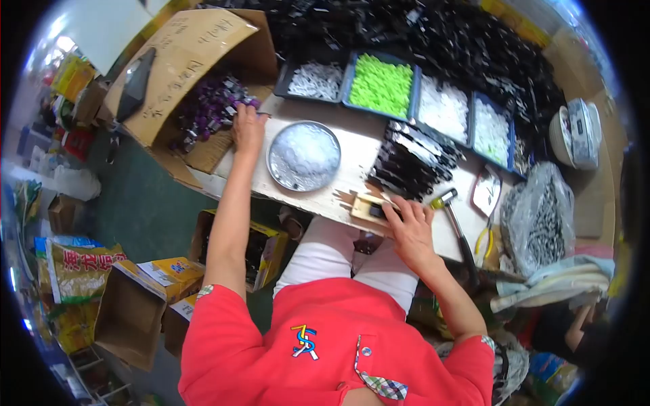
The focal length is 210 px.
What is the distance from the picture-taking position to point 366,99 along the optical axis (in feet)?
1.251

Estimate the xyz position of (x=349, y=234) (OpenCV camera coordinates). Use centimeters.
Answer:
(7.6, 9.2, 50.0)

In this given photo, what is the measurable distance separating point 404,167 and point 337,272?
28.2 centimetres

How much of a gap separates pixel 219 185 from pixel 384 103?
1.284 feet

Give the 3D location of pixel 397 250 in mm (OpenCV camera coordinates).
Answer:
(131, 89, 320)

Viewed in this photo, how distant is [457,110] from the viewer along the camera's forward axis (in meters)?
0.367

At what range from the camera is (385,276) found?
1.684 feet

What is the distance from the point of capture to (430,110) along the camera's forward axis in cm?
38.4

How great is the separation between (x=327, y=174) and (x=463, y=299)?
0.356 meters

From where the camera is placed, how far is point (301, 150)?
400 mm

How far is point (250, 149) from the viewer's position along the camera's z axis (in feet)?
1.237

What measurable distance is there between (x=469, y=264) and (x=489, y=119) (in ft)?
1.140

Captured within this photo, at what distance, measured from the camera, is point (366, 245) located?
607 millimetres

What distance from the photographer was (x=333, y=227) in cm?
48.7

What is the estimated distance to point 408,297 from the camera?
0.469 metres

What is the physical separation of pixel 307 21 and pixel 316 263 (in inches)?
20.71

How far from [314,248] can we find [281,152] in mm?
228

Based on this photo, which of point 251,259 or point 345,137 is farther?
point 251,259

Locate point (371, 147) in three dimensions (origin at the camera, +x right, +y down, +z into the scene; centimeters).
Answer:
(11.0, -10.1, 41.4)

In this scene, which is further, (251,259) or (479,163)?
(251,259)
